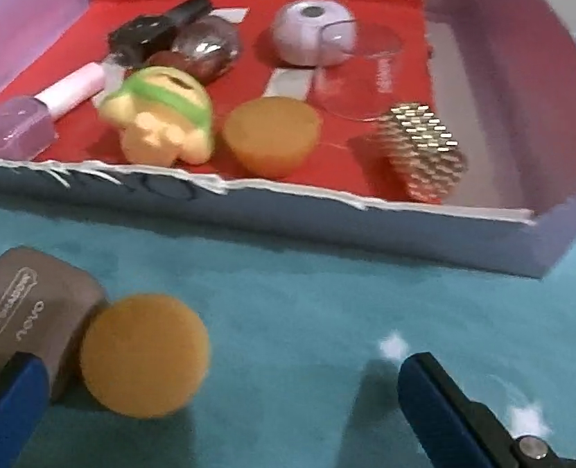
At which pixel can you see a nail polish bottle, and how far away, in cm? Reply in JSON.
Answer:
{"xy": [16, 125], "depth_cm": 16.0}

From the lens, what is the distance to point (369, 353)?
0.414ft

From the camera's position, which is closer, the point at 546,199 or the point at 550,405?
the point at 550,405

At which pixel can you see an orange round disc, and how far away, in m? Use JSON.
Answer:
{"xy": [145, 354], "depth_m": 0.107}

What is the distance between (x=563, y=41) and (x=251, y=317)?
0.158 m

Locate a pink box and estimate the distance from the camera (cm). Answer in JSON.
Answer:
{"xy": [568, 143], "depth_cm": 12.8}

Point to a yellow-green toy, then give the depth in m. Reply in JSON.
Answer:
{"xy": [162, 118], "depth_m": 0.146}

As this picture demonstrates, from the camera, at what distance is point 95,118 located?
0.635 ft

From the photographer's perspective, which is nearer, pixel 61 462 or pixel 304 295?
pixel 61 462

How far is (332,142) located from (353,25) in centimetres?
8.2

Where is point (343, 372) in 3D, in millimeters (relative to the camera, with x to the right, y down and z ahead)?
(17, 41, 123)

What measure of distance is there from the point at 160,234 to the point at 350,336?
0.078 meters

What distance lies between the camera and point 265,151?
15.3 centimetres

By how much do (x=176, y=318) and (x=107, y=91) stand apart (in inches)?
6.14

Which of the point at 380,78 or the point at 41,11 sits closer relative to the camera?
the point at 380,78

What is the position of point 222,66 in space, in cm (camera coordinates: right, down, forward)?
(-3.2, -8.6, 20.5)

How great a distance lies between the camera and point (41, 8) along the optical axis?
0.791ft

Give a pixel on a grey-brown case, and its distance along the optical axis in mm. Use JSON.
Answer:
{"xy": [27, 319], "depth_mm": 110}

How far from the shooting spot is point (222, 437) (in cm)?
11.0

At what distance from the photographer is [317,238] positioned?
14.6 centimetres

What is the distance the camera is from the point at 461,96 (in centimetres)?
20.7

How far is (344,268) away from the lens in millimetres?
144
